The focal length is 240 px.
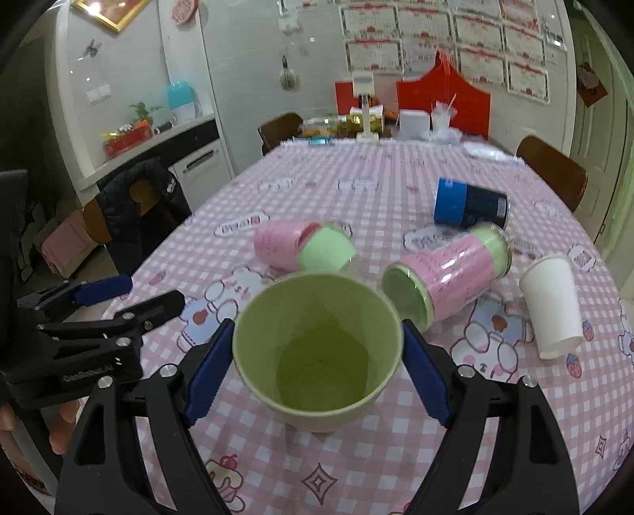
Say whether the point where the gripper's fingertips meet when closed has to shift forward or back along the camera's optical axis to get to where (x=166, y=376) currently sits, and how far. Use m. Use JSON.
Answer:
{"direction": "back", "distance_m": 0.063}

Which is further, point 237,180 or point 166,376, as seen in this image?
point 237,180

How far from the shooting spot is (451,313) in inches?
7.33

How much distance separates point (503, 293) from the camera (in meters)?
0.224

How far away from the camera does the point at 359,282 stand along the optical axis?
131mm

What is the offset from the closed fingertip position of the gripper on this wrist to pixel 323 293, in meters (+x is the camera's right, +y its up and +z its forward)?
(0.003, 0.016, 0.014)

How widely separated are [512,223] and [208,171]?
4.941 ft

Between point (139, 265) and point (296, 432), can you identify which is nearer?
point (296, 432)

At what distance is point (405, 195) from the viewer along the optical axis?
41.4cm

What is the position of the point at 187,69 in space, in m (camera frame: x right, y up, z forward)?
(-0.829, 1.212, 1.057)

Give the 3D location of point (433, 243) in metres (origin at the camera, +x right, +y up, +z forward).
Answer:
(0.159, 0.020, 0.306)

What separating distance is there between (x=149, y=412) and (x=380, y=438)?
6.51 inches

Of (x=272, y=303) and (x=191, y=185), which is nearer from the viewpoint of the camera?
(x=272, y=303)

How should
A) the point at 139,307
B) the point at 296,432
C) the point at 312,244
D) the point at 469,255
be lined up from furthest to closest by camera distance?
the point at 312,244
the point at 469,255
the point at 296,432
the point at 139,307

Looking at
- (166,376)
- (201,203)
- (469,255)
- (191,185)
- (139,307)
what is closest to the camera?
(166,376)

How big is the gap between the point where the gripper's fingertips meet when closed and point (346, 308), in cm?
2.3

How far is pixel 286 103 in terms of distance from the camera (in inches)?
45.58

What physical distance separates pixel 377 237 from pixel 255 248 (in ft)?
0.535

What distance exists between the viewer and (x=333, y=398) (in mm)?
162

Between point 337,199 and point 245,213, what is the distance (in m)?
0.168

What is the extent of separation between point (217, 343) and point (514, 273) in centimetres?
33.4

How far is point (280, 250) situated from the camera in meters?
0.262

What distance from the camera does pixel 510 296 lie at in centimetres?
21.7

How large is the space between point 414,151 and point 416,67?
2.256 ft

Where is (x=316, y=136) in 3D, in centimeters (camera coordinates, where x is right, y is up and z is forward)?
(0.1, 40.8, 75.5)

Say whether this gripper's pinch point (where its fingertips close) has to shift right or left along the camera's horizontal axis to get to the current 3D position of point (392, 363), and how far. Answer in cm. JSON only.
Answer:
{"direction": "right", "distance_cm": 3.3}

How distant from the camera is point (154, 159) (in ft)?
2.661
